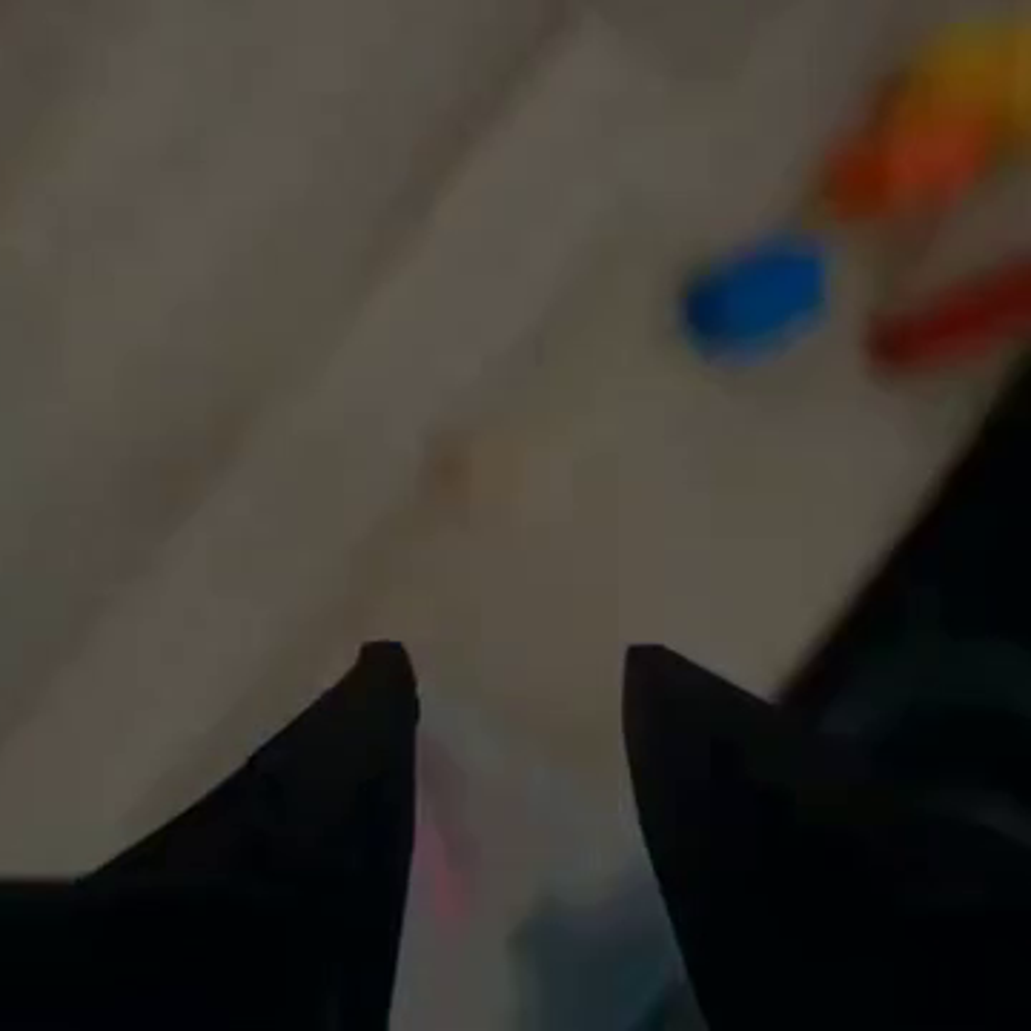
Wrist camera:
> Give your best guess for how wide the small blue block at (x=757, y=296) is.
From the image, the width of the small blue block at (x=757, y=296) is estimated at 4.2cm.
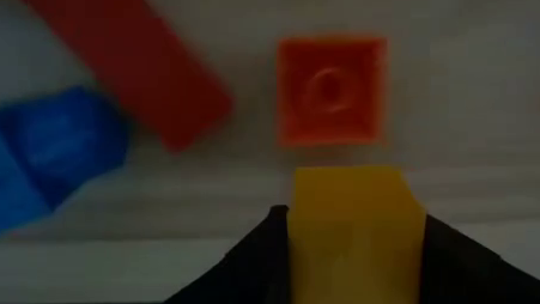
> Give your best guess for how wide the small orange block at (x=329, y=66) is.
From the image, the width of the small orange block at (x=329, y=66) is estimated at 3.3cm.
